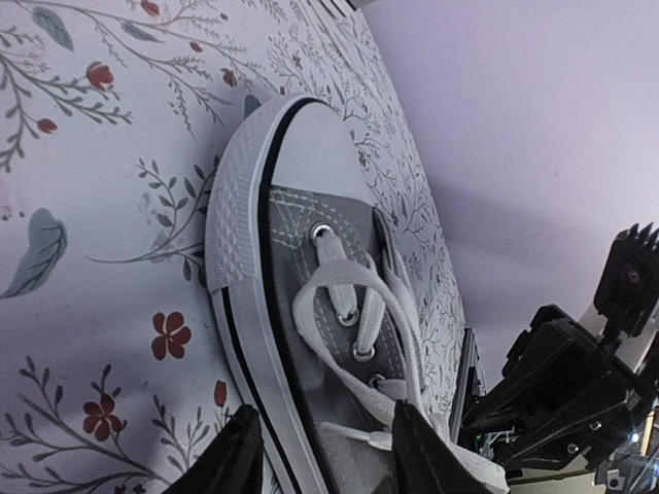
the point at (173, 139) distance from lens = 12 centimeters
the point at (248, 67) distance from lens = 18 centimeters
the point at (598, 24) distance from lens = 41 centimeters
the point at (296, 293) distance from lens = 11 centimeters
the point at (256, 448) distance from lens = 9 centimeters
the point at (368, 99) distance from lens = 38 centimeters
